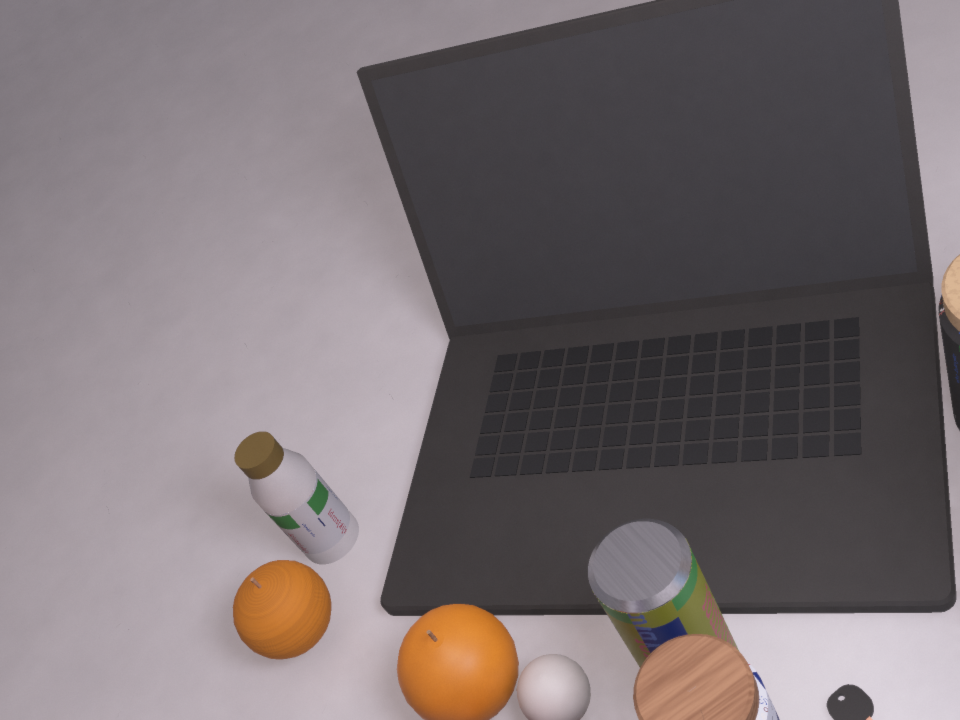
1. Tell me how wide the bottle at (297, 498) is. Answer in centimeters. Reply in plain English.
It's about 4.3 cm across.
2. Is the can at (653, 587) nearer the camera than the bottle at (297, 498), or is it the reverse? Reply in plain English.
The can is the nearer one.
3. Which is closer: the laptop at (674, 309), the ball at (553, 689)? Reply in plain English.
The ball, by the look of it.
